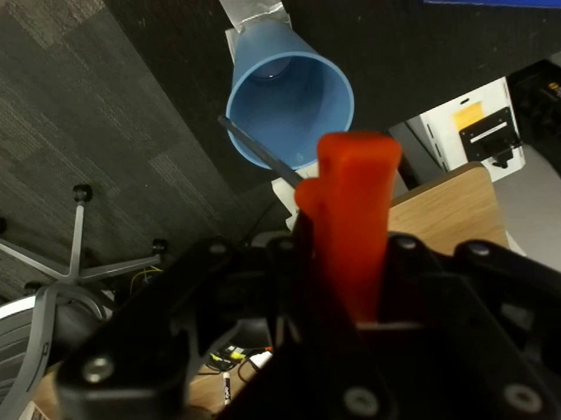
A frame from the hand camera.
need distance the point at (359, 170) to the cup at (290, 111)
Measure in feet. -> Around 0.8 feet
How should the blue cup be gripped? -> Gently, by its rim or sides, without crushing it.
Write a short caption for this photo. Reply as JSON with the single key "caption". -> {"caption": "A wrist camera view of a blue cup taped to a dark surface, with a red-orange gripper part in front"}
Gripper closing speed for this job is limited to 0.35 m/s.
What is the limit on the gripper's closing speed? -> 0.35 m/s
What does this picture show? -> A robot or hand-held gripper with a red-orange part is near a blue cup on a dark surface, with a wheeled chair base on the grey floor to the left.
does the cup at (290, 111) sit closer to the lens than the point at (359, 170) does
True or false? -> False
